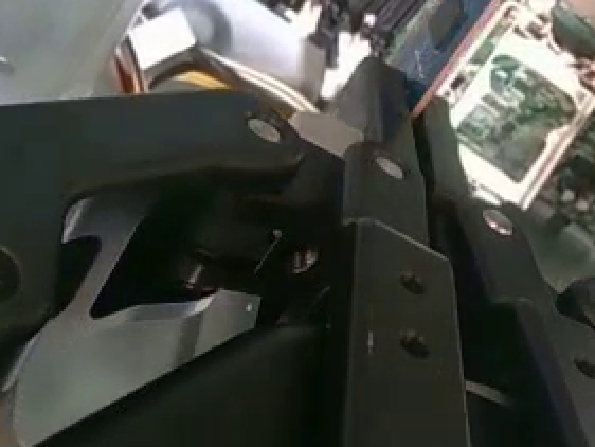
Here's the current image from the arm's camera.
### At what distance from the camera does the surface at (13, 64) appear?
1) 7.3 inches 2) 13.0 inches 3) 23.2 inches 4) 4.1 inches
1) 7.3 inches

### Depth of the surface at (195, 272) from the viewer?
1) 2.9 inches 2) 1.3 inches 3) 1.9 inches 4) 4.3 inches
4) 4.3 inches

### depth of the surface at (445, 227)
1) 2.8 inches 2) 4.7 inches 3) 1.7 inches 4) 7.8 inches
2) 4.7 inches

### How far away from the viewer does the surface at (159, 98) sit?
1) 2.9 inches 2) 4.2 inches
2) 4.2 inches

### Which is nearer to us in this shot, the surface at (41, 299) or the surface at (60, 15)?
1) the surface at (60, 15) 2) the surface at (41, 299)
2) the surface at (41, 299)

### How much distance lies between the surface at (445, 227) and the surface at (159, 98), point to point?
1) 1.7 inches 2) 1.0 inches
1) 1.7 inches

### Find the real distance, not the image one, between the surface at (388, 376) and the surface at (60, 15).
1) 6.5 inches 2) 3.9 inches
1) 6.5 inches

